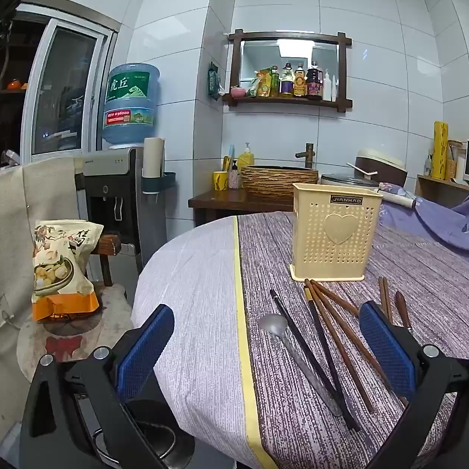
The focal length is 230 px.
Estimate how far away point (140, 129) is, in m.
0.815
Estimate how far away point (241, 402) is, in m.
0.166
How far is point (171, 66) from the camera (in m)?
0.832
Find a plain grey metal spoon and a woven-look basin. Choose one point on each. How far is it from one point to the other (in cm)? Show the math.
Plain grey metal spoon: pixel (272, 323), depth ≈ 27.3 cm
Woven-look basin: pixel (271, 181), depth ≈ 95.8 cm
Gap in the image plane ≈ 34.8 cm
Depth gap = 95.8 - 27.3 = 68.5 cm
Total distance = sqrt(gap in the image plane^2 + depth gap^2) = sqrt(34.8^2 + 68.5^2) = 76.8 cm
